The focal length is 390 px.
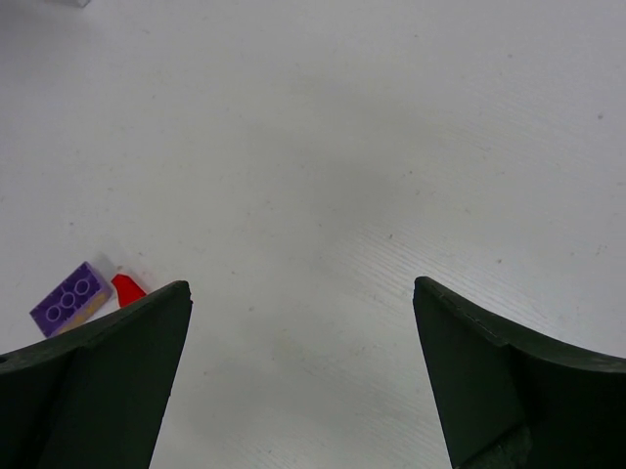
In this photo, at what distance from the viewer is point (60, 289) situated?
32.7cm

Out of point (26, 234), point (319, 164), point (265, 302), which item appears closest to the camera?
point (265, 302)

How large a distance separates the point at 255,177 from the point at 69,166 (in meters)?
0.192

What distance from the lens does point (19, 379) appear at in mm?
63

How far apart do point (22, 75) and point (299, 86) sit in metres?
0.308

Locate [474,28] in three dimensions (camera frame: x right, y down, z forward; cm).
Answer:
(14.8, -19.3, 35.4)

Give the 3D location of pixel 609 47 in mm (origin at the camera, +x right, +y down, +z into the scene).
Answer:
(256, -165, 333)

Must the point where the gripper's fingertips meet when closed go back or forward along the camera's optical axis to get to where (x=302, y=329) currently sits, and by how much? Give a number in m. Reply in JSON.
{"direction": "forward", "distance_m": 0.163}

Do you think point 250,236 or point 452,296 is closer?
point 452,296

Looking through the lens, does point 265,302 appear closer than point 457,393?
No

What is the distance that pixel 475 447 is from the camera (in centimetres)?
9.3

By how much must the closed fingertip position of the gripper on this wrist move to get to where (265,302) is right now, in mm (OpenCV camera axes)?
(-36, 35, 172)

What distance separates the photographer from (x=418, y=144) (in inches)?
13.22

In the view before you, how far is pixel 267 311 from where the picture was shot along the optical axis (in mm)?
320

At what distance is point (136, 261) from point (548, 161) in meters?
0.364

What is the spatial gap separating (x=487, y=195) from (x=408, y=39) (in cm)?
16.7

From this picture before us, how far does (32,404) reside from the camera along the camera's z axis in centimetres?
6.6

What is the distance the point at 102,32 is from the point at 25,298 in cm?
28.7

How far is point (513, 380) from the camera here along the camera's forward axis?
0.075m

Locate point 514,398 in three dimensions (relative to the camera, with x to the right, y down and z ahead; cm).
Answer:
(3.9, 3.1, 7.5)

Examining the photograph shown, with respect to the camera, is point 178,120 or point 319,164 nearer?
point 319,164

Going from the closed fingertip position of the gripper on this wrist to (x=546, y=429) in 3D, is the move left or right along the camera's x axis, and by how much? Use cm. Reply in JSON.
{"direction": "right", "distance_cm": 4.4}

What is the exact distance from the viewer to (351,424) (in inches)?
11.47

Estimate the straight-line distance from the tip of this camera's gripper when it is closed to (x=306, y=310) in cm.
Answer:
17.1

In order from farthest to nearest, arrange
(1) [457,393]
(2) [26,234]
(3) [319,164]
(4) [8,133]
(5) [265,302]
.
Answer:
1. (4) [8,133]
2. (2) [26,234]
3. (3) [319,164]
4. (5) [265,302]
5. (1) [457,393]

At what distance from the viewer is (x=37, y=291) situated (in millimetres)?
352

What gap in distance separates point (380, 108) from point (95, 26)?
0.326 m
